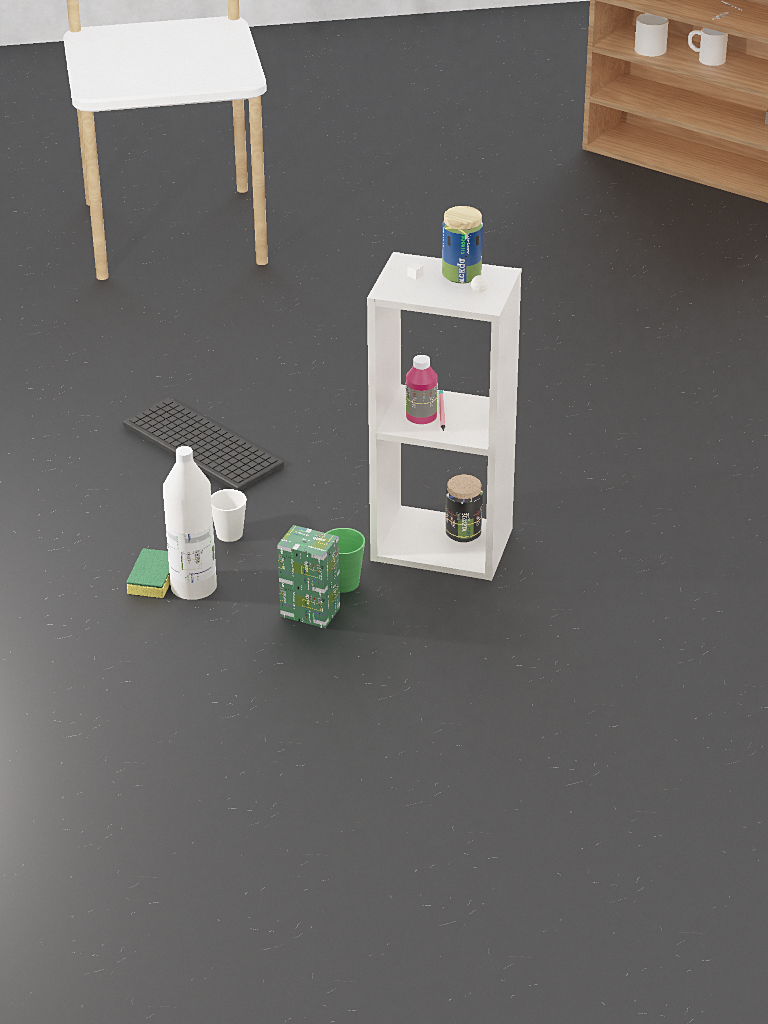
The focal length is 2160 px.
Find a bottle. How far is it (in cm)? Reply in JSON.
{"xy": [189, 529], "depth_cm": 400.3}
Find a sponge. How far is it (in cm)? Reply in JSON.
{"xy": [150, 574], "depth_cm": 411.4}
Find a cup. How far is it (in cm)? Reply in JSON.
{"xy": [228, 514], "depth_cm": 419.8}
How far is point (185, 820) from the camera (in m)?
3.612
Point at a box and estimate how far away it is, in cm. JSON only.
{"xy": [309, 576], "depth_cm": 396.8}
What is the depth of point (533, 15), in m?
6.353
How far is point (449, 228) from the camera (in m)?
3.837
